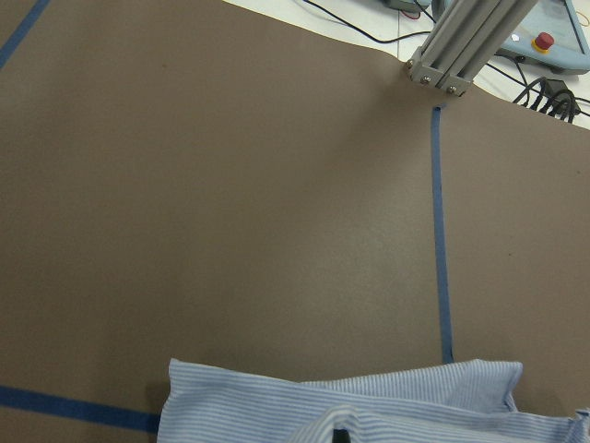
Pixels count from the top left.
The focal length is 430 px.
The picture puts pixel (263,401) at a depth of 26 cm.
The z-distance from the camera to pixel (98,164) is 32 cm.
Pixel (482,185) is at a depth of 43 cm.
